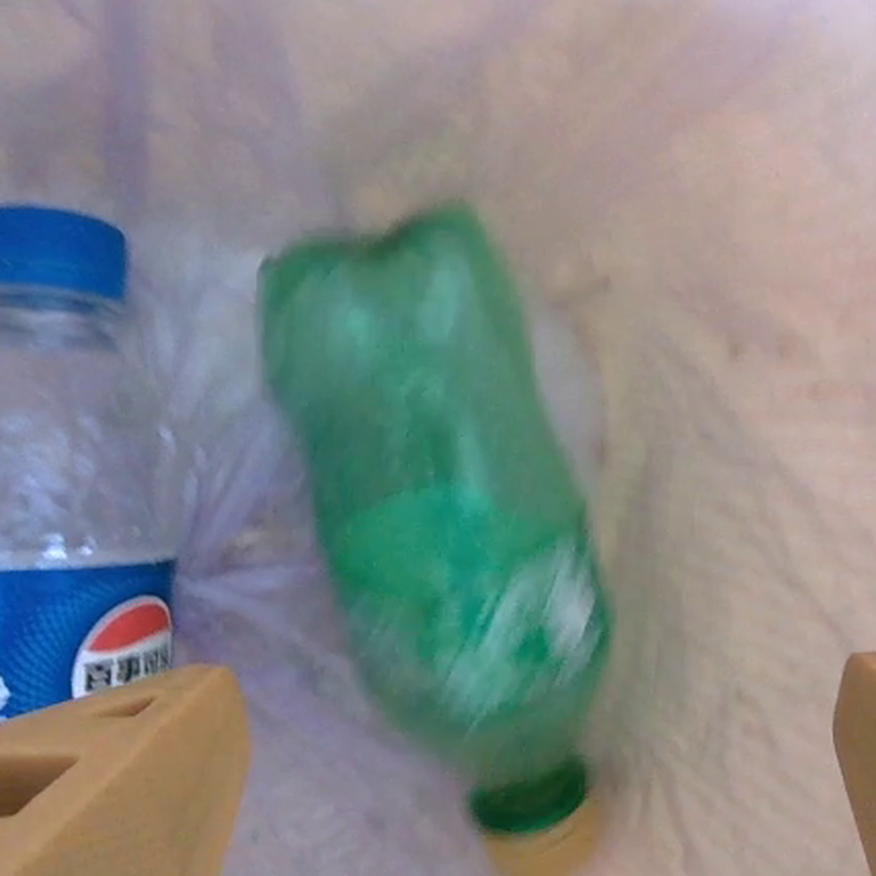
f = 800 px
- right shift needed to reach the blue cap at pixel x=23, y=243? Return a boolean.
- false
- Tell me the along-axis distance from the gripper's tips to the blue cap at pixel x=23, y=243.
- 0.099 m
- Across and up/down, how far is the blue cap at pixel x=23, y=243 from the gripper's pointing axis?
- 0.110 m to the left and 0.027 m up
